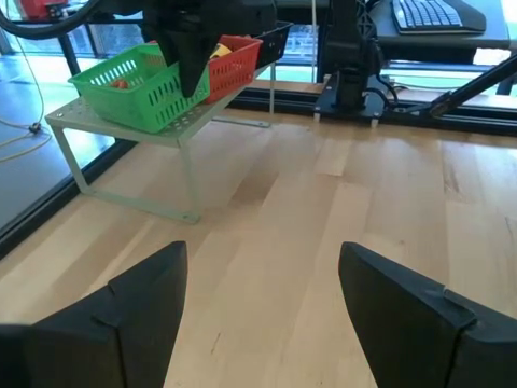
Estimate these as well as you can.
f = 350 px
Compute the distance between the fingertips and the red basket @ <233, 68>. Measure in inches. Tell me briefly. Distance from the fingertips to the red basket @ <233, 68>: 15.4 in.
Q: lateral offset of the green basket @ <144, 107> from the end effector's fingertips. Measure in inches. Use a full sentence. The off-center distance of the green basket @ <144, 107> from the gripper centerline is 4.0 in left.
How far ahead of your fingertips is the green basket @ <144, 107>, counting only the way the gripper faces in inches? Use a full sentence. The remaining forward travel before the fingers are even with the green basket @ <144, 107> is 10.9 in.
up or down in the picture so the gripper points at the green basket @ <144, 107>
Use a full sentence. In the wrist camera image, pointing straight at the green basket @ <144, 107> requires the gripper to move up.
